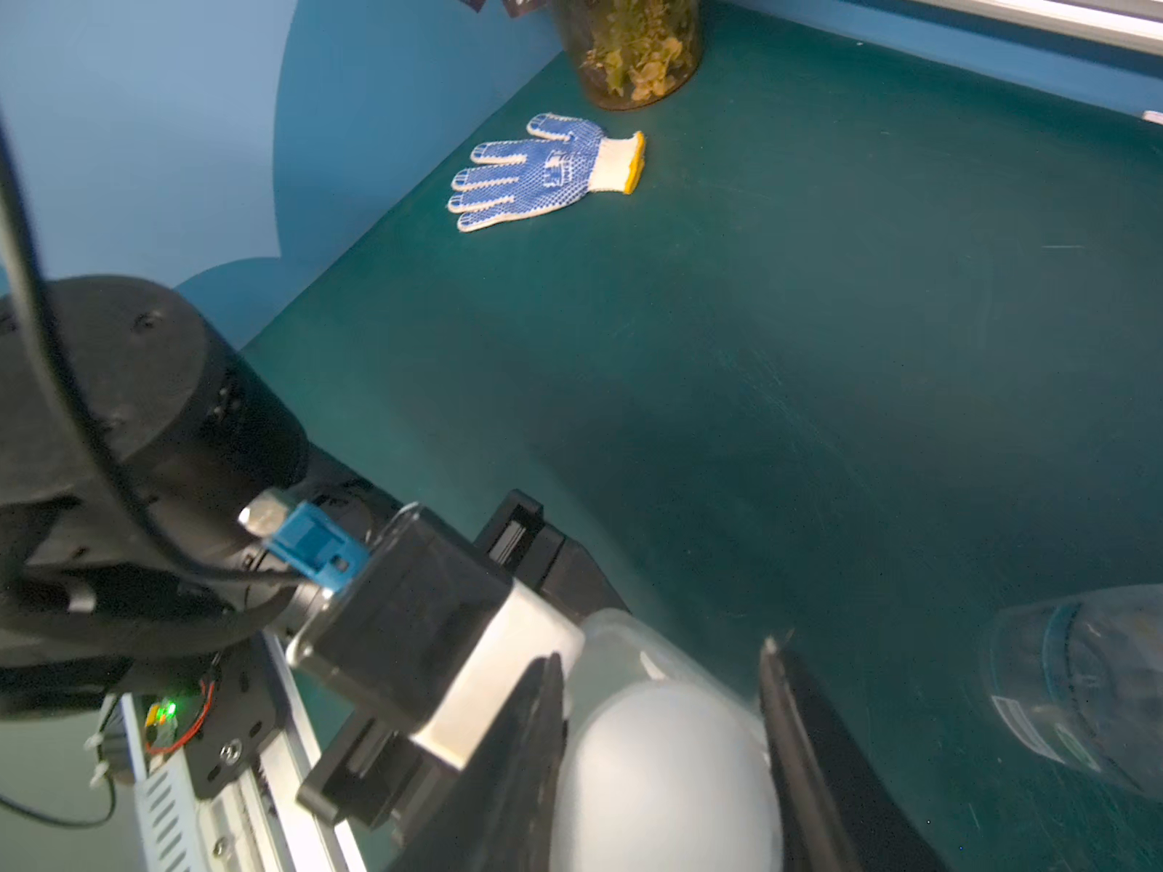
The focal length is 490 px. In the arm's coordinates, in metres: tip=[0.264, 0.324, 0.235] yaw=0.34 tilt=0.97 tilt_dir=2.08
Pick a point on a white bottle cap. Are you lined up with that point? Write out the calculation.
White bottle cap: pixel (666, 771)
Spot straight below the gripper: (738, 690)
Offset right in the image ~ 0.007 m, ignoring height (the point only appears left of the landing spot because of the viewpoint)
Offset up in the image ~ -0.011 m
Image right, in the arm's axes = (cos(yaw), sin(yaw)) = (cos(0.34), sin(0.34)) = (0.943, 0.333)
Image up, in the arm's axes = (-sin(yaw), cos(yaw)) = (-0.333, 0.943)
Move = offset right * image right + offset up * image up = 0.007 * (0.943, 0.333) + (-0.011) * (-0.333, 0.943) = (0.010, -0.008) m
New position = tip + move = (0.264, 0.324) + (0.010, -0.008) = (0.274, 0.316) m
Distance to move = sqrt(0.010**2 + (-0.008)**2) = 0.013 m
Lined up (within 0.02 m)? 0.013 < 0.02, so yes
